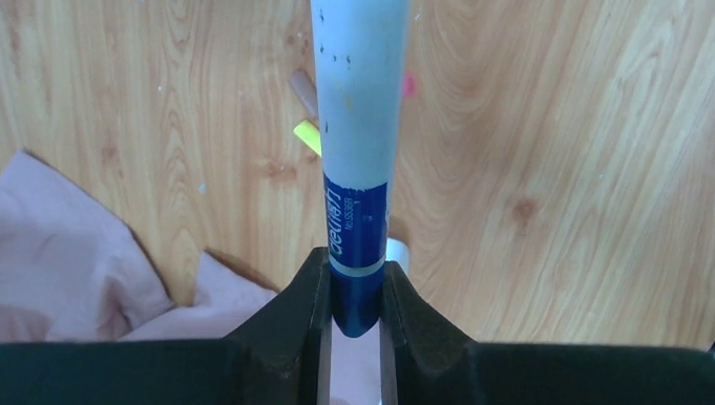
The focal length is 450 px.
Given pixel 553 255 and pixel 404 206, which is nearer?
pixel 553 255

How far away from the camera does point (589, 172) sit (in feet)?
0.788

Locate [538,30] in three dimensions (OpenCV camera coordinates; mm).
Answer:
(91, -87, 227)

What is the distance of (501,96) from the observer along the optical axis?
24.6cm

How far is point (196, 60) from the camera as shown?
1.066 ft

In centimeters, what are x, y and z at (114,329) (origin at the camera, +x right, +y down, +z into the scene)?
(-23.8, 12.5, 44.2)

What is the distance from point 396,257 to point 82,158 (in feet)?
1.057

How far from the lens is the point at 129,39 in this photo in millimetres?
344

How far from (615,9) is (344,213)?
0.633 feet

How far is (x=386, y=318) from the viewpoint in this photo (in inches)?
3.73

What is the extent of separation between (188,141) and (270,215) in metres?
0.089

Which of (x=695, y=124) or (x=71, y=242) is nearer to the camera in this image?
(x=695, y=124)

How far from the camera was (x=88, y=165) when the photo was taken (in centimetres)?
42.2

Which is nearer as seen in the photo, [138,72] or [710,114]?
[710,114]

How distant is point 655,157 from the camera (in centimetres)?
22.5

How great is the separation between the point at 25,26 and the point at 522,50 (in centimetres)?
41.1

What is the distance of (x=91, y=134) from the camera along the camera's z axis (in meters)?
0.404
